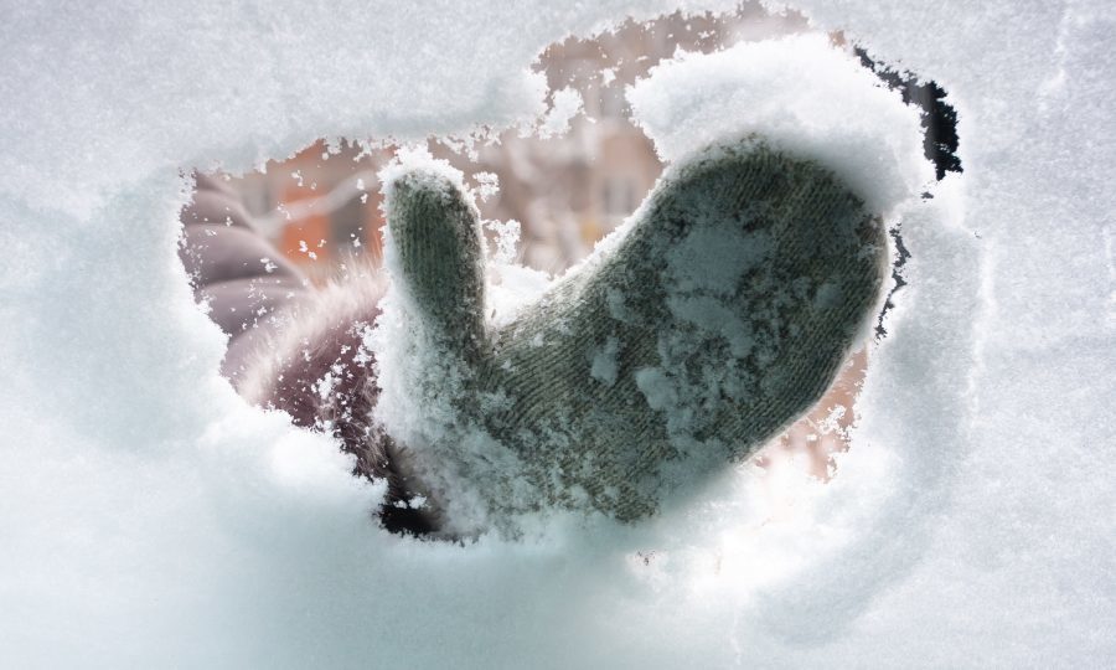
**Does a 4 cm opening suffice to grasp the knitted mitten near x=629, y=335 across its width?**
nope

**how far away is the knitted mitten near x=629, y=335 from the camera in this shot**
around 34.8 cm

